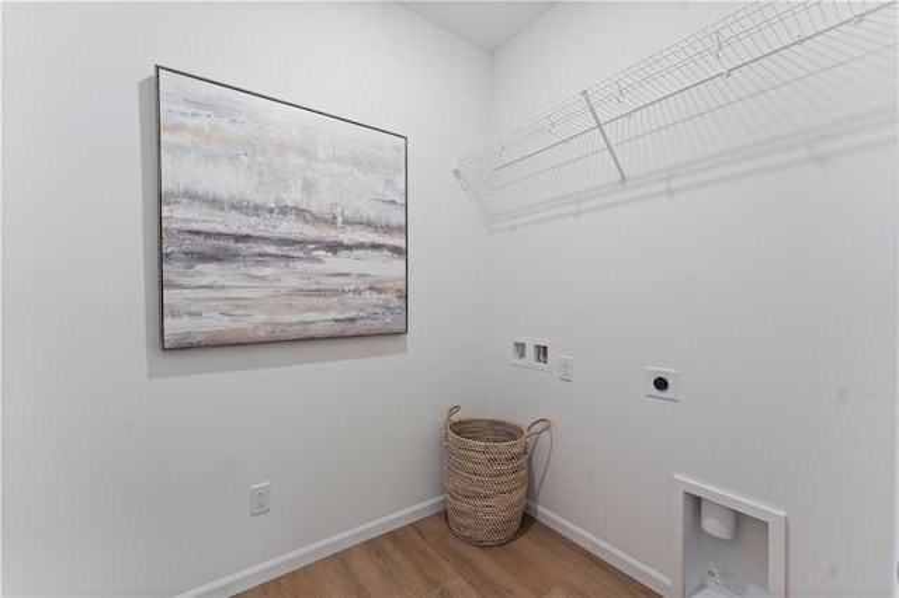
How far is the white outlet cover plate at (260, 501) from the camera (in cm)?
155.8
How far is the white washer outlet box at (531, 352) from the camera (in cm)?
200.6
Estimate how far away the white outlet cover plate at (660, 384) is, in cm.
150.4
